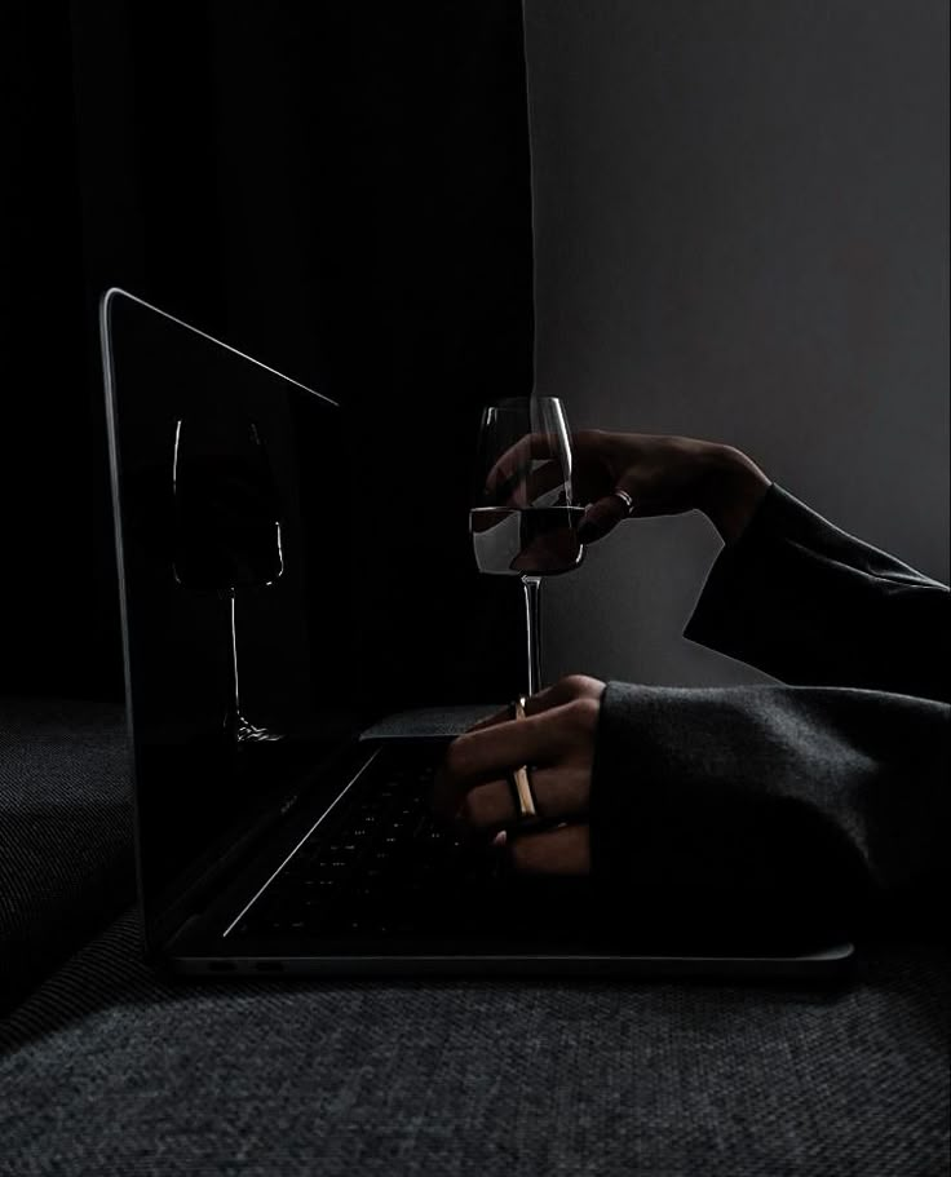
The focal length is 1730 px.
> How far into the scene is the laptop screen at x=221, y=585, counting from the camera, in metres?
0.652 m
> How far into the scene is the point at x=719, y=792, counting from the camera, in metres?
0.520 m
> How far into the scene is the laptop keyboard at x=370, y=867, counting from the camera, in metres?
0.596 m
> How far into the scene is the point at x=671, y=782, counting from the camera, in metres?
0.522 m
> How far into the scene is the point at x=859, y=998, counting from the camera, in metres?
0.503 m
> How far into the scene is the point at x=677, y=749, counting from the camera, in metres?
0.525 m
